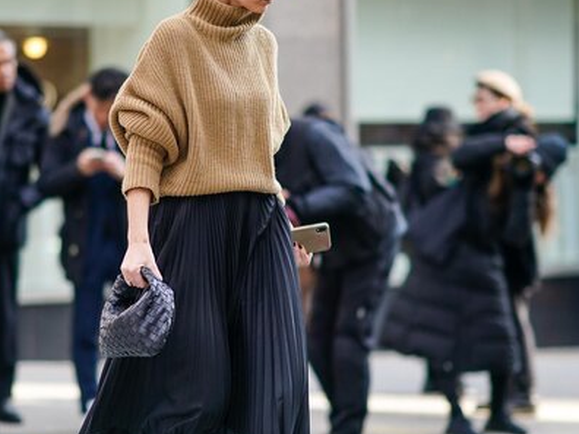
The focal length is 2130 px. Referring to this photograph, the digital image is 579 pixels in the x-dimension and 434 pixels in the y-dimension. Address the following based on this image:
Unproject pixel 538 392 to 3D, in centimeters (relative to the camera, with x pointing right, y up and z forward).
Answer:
(169, -119, 1457)

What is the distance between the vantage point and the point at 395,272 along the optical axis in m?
18.1

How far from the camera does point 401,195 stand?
1469 centimetres

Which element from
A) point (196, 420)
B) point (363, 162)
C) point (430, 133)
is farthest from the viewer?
point (430, 133)

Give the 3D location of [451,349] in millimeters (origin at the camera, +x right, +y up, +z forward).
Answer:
(874, -720, 11584)

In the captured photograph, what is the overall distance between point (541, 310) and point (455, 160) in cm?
695

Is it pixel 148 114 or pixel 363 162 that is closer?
pixel 148 114

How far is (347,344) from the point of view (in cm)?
1046

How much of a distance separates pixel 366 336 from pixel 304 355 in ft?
13.2

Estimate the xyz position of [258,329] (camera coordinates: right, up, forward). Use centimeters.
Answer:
(-9, -34, 645)

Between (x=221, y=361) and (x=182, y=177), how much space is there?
1.91ft

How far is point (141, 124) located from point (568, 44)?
1287 centimetres

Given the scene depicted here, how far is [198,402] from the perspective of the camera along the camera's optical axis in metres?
6.36

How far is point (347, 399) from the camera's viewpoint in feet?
34.1

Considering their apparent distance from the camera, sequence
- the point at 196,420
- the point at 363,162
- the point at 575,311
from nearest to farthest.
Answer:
the point at 196,420
the point at 363,162
the point at 575,311

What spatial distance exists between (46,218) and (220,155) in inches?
400

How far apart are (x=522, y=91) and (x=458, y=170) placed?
22.7ft

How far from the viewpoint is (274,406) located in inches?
250

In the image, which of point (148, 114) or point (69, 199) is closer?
point (148, 114)

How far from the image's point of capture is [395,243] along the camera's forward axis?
1070 cm

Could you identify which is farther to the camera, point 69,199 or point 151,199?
point 69,199

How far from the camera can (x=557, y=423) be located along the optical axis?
41.8 ft

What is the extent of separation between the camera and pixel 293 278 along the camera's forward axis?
657 centimetres
